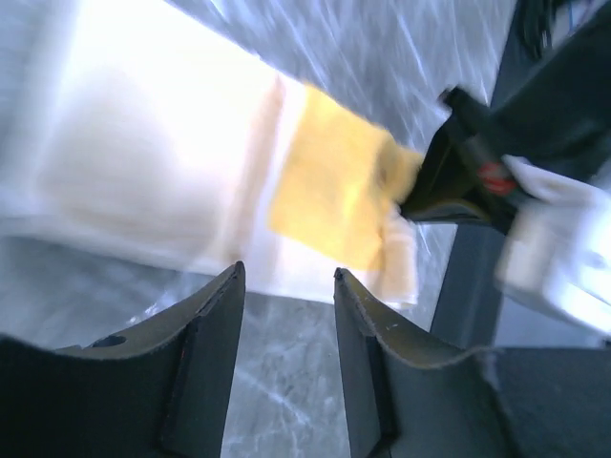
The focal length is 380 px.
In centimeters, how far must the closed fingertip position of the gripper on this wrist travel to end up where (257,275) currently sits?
8.7

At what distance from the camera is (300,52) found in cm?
24.5

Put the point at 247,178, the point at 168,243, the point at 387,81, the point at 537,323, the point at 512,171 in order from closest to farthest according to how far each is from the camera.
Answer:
the point at 512,171, the point at 168,243, the point at 247,178, the point at 387,81, the point at 537,323

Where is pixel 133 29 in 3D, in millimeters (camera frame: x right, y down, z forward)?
(-84, -99, 181)

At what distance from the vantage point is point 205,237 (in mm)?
211

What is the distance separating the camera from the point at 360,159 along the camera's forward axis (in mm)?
260

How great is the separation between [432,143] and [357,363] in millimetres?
208

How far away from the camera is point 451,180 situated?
236mm

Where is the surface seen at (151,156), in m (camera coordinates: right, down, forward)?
(-0.079, -0.039, 0.191)

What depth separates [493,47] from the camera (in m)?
0.399

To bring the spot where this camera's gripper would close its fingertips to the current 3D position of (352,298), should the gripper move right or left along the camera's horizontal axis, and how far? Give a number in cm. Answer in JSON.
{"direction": "right", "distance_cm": 2.0}

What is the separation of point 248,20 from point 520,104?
0.159m

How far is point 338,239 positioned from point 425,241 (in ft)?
0.405

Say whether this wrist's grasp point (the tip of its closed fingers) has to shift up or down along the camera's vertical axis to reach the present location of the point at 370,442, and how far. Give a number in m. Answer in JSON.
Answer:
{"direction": "down", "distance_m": 0.025}

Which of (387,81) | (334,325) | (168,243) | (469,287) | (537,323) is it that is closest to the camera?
(168,243)

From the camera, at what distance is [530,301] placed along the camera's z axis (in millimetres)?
140

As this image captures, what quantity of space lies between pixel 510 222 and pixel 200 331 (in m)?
0.154

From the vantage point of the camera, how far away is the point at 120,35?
0.585ft

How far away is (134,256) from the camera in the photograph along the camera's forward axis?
0.617ft

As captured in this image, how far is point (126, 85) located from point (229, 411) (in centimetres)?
19.1

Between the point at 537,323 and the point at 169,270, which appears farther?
the point at 537,323

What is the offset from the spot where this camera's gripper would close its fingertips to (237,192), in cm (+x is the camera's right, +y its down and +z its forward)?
(-3.4, -4.1, 7.3)

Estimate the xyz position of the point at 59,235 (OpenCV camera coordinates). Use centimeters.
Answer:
(-11.1, 0.2, 16.8)

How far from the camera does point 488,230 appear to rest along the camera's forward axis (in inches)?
15.78

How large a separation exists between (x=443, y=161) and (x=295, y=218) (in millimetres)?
104

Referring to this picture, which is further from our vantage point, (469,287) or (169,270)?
(469,287)

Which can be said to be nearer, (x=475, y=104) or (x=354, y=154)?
(x=475, y=104)
